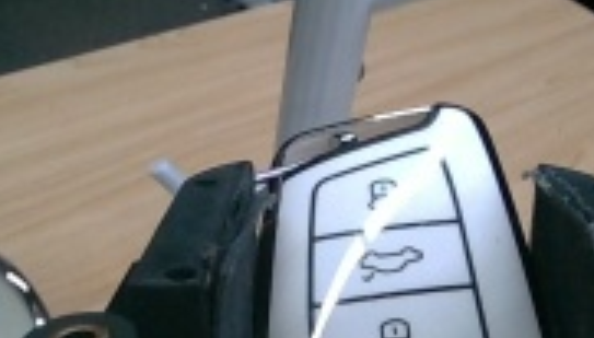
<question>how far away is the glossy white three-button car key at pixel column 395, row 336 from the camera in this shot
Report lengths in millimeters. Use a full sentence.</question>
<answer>Looking through the camera, the glossy white three-button car key at pixel column 395, row 336 is about 89 mm away.</answer>
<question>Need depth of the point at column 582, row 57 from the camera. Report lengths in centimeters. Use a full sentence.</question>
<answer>Seen from the camera, the point at column 582, row 57 lies at a depth of 53.7 cm.</answer>
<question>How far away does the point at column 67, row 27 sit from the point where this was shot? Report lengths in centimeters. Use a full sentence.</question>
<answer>The depth of the point at column 67, row 27 is 167.4 cm.</answer>
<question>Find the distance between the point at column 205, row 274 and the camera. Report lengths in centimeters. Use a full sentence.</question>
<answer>The depth of the point at column 205, row 274 is 7.5 cm.</answer>
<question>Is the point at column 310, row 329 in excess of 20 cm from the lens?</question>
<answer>no</answer>
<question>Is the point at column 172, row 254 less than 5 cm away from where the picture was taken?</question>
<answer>no</answer>
